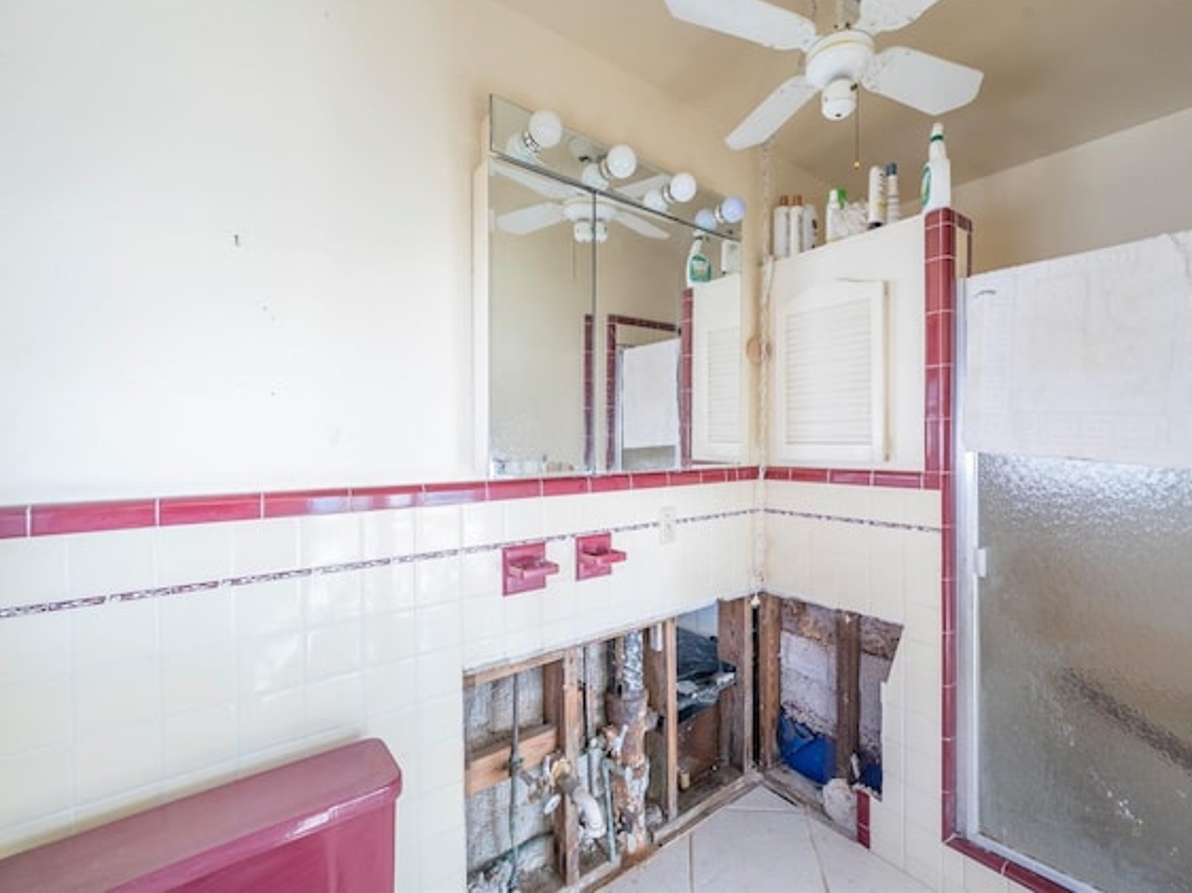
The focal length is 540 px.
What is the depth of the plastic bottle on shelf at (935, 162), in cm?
139.4
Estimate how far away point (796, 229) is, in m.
1.793
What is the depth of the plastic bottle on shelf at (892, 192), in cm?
153.3
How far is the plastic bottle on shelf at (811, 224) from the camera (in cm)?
179.3
